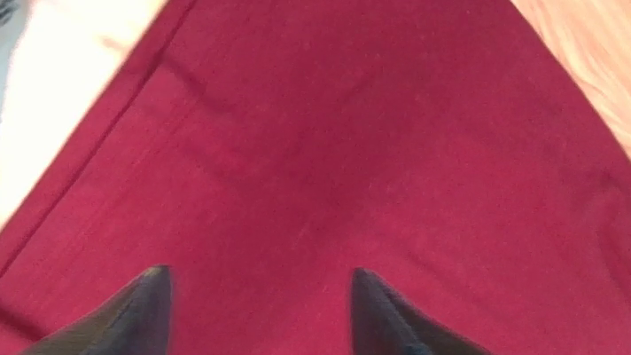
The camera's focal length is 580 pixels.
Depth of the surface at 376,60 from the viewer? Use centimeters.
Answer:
29.3cm
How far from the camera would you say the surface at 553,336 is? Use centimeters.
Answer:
39.0cm
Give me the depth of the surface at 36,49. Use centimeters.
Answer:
24.3cm
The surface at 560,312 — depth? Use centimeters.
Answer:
38.4cm
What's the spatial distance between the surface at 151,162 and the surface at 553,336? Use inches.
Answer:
11.3in
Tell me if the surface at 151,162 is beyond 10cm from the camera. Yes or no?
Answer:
yes
